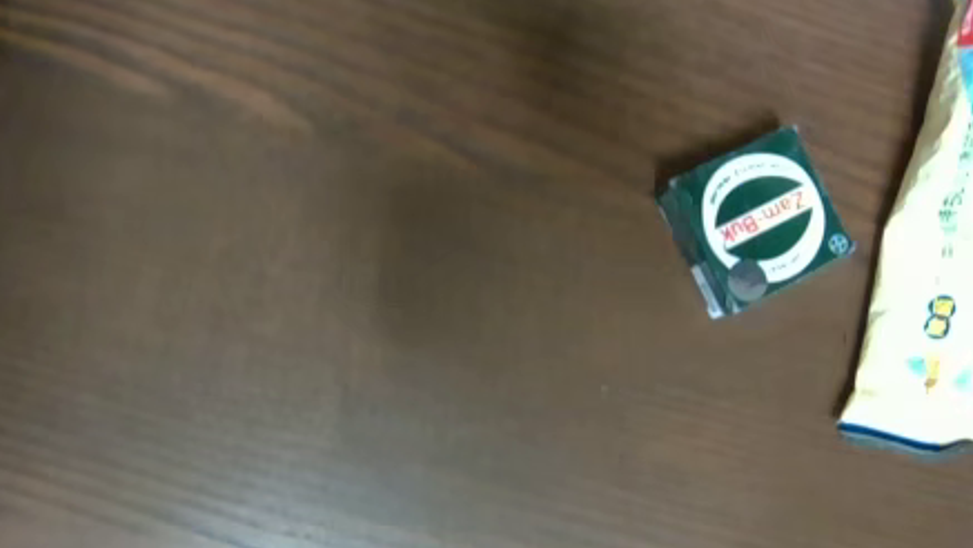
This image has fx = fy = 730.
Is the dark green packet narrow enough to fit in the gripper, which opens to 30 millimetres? nope
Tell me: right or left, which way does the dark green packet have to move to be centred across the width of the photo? left
